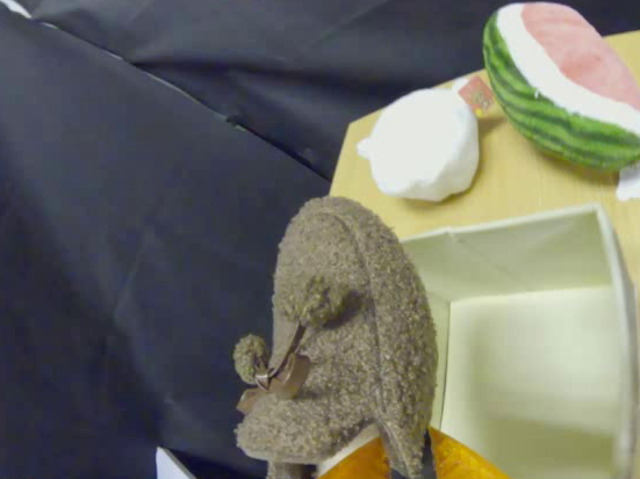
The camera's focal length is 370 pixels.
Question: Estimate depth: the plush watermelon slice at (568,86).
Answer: roughly 25.2 cm

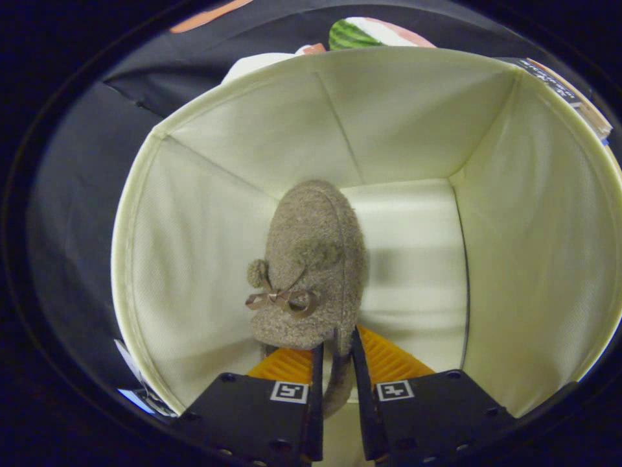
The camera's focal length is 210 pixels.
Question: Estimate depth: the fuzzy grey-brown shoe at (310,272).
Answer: roughly 12.3 cm

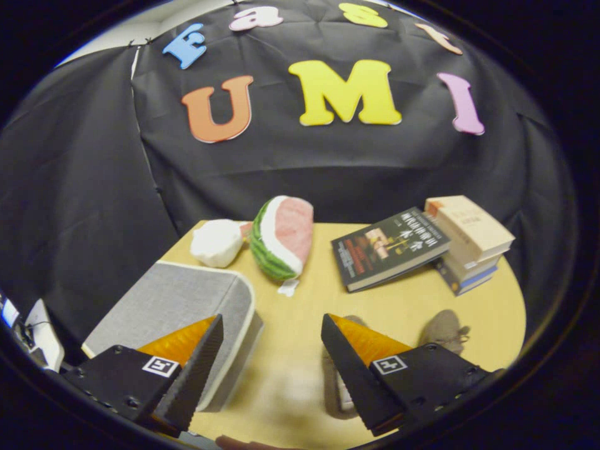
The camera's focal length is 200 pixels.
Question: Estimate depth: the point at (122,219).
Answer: roughly 67.3 cm

